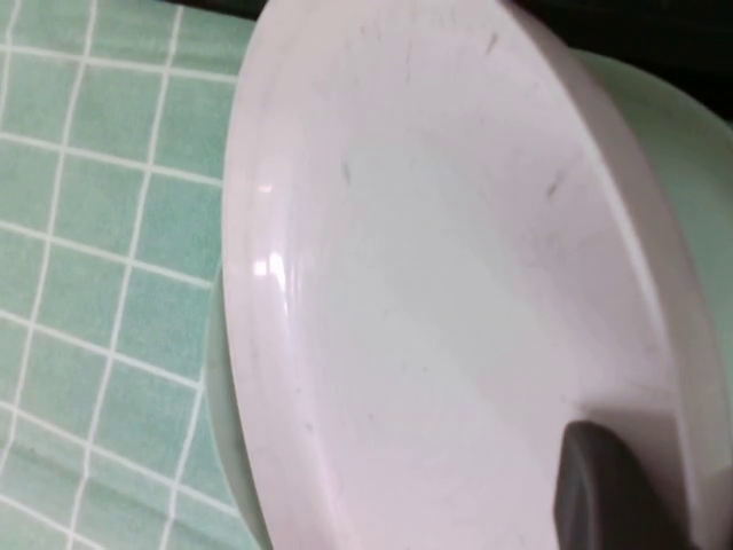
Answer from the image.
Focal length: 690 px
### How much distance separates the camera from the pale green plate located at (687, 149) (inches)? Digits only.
8.2

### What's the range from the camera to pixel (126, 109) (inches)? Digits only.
14.5

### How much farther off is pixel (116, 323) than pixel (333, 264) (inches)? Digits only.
5.8

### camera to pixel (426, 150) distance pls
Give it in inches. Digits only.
6.8

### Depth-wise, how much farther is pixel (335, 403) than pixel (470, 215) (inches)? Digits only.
3.4

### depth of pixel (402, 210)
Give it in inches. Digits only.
7.5

